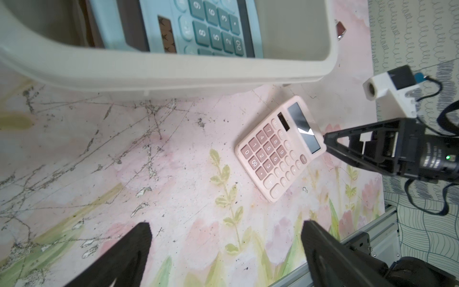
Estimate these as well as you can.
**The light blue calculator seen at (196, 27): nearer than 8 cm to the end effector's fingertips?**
Nope

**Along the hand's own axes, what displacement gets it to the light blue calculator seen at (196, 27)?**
Left by 2.5 cm, then up by 10.6 cm, then forward by 9.9 cm

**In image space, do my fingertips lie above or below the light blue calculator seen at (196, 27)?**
Below

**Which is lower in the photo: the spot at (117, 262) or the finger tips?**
The spot at (117, 262)

